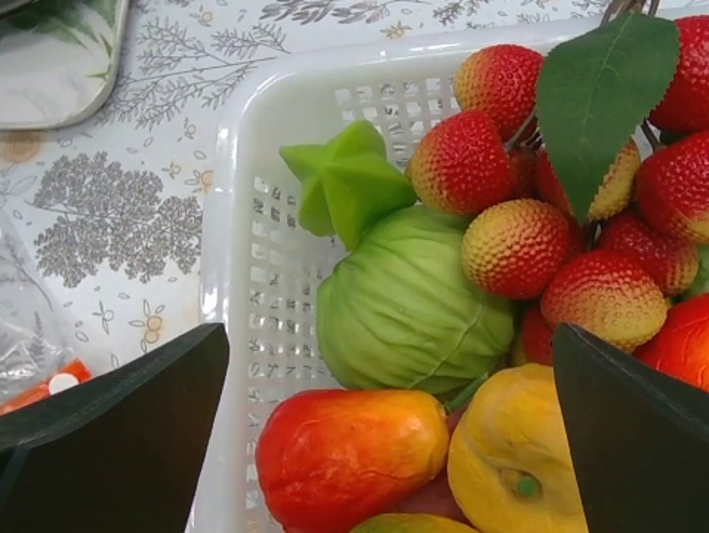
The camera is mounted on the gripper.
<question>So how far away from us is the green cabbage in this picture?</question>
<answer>Its depth is about 22.6cm.</answer>
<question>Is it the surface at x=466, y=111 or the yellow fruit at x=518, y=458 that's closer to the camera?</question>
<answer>the yellow fruit at x=518, y=458</answer>
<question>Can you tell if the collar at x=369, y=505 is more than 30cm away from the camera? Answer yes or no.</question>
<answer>I don't see any collar in this image.</answer>
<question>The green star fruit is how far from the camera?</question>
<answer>22.3cm, roughly.</answer>
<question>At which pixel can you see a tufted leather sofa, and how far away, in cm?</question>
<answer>I'd need a view that shows the tufted leather sofa, and this one doesn't.</answer>
